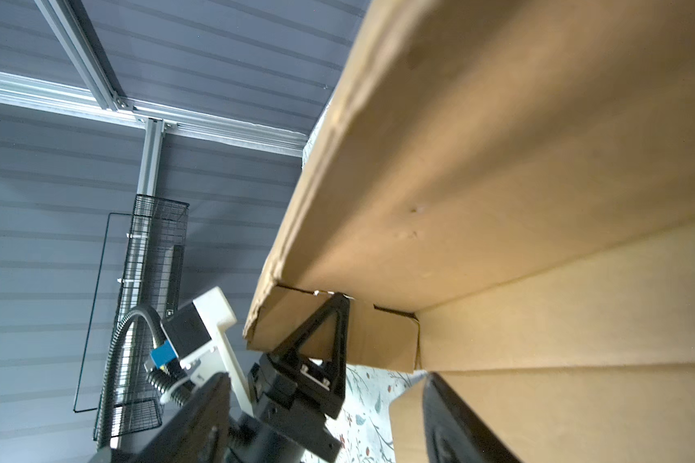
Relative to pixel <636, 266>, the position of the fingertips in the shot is lower.
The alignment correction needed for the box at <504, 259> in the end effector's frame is 107 mm to the right and 1 mm up.
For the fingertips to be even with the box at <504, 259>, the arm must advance 74 mm.
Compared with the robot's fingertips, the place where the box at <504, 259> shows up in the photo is higher.
